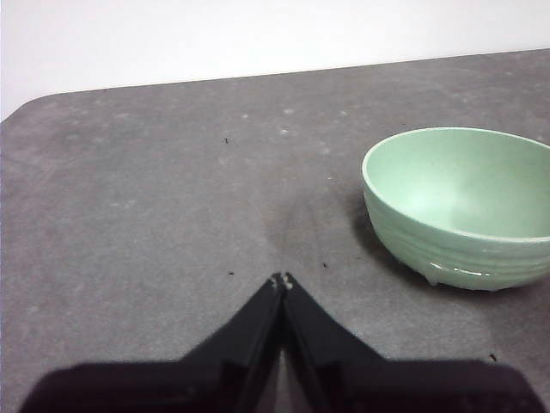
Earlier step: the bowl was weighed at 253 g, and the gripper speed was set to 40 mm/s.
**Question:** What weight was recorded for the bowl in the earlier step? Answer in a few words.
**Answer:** 253 g

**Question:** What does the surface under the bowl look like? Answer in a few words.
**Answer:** Dark grey, with small dark specks

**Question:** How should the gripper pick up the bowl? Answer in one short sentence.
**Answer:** Grip the bowl gently by its rim and keep it level as it lifts.

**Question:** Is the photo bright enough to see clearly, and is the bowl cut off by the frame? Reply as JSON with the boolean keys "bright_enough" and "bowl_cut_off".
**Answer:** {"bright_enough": true, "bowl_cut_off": true}

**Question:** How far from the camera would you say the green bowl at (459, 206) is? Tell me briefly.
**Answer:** About 0.330 meters from the camera.

